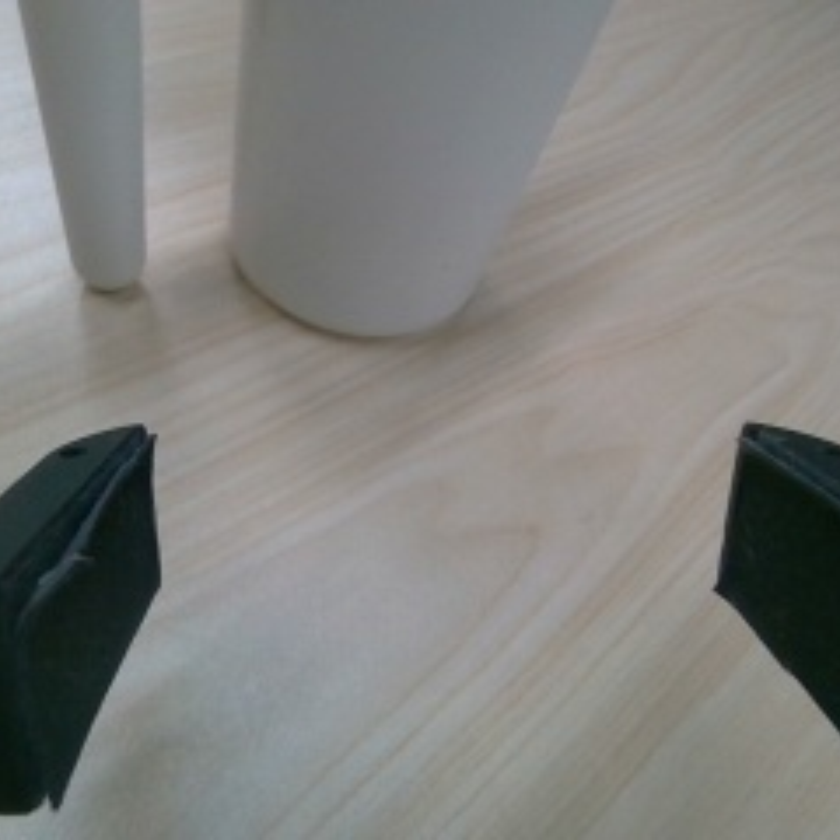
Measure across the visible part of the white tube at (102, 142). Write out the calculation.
Actual span: about 1.8 cm
Endpoints: (52, 146), (143, 140)
Apparent span = sqrt((143 - 52)^2 + (146 - 140)^2) = 91 px
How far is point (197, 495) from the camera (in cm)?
16.0
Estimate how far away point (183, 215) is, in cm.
20.9
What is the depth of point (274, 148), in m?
0.16
